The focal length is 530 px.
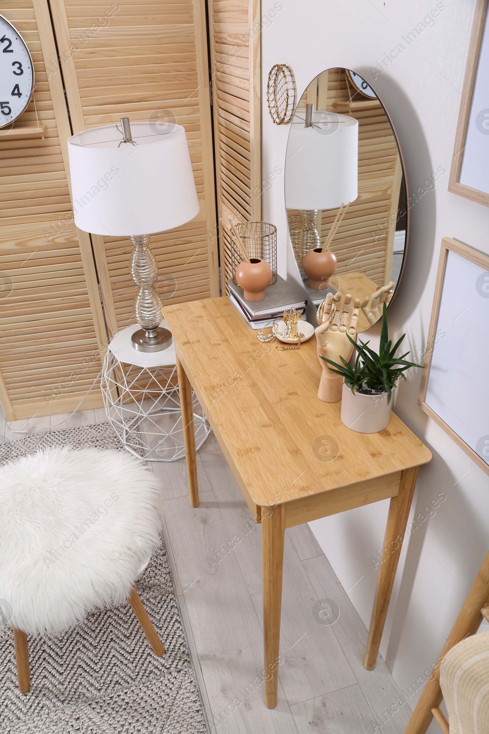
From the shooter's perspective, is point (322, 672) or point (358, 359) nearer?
point (358, 359)

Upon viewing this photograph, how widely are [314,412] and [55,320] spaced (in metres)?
1.40

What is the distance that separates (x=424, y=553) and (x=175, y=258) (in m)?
1.48

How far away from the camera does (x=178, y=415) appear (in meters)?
2.32

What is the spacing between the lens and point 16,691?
1387 millimetres

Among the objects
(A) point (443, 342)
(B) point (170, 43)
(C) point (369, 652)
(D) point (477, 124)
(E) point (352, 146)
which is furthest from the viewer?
(B) point (170, 43)

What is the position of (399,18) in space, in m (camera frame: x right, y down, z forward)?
(0.27, -0.60, 0.91)

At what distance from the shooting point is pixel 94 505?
4.23ft

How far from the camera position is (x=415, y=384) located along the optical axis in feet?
3.50

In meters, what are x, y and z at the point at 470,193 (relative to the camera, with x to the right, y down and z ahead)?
(0.34, -0.26, 0.79)

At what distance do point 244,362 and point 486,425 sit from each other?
61 cm

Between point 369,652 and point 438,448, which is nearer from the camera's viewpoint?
point 438,448

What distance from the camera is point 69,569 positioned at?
1.17 meters

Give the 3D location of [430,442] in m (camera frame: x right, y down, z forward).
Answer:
(0.37, 0.15, 1.05)

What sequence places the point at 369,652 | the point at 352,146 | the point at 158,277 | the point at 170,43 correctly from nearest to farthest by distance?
1. the point at 352,146
2. the point at 369,652
3. the point at 170,43
4. the point at 158,277

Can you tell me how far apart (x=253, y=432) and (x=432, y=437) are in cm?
35

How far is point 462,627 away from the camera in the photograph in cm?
84

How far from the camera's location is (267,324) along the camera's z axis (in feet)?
4.74

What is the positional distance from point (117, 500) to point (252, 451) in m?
0.45

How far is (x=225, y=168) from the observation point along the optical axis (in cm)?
200

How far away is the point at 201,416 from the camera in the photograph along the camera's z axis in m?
2.27

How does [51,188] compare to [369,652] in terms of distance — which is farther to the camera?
[51,188]

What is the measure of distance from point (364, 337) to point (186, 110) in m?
1.23
